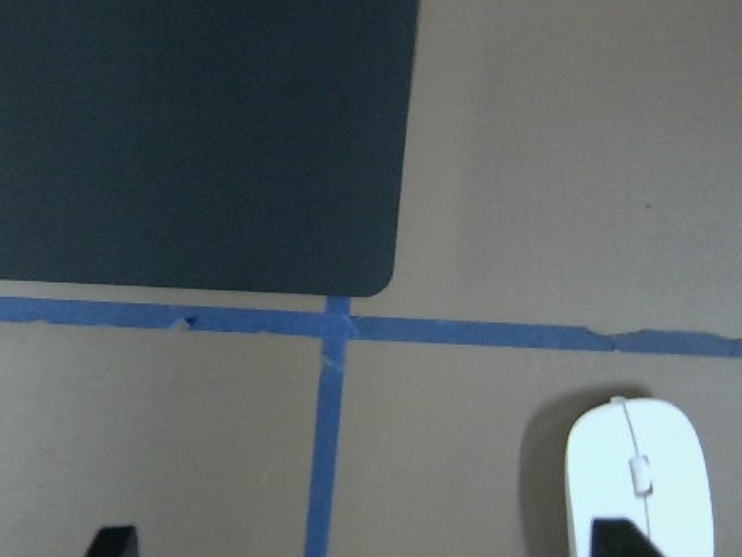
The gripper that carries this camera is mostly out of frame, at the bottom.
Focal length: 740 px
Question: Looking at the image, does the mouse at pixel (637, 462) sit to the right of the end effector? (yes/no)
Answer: yes

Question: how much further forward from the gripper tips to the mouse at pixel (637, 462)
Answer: 4.9 in.

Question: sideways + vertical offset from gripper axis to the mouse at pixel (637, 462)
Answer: 4.5 in right, 1.1 in down.

